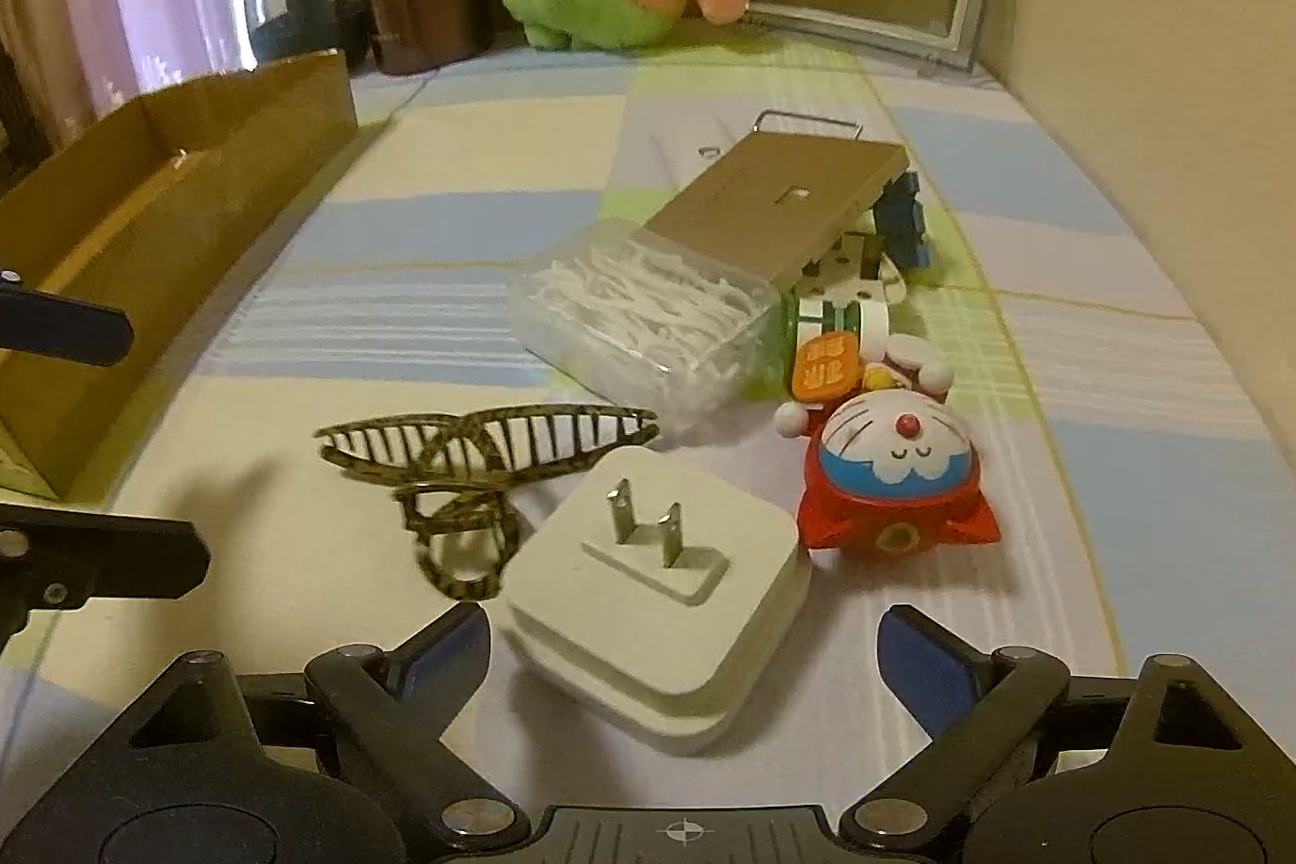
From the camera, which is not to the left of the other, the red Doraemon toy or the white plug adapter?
the red Doraemon toy
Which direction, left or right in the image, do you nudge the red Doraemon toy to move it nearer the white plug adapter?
left
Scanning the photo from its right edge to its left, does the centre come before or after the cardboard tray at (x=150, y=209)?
before
